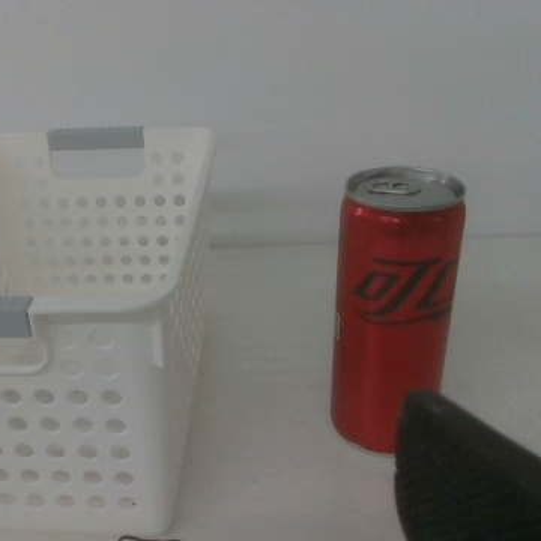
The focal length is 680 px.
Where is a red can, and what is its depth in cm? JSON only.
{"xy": [403, 208], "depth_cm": 30.2}
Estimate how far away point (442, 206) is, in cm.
30.1
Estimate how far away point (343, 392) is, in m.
0.365
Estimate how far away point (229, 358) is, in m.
0.480
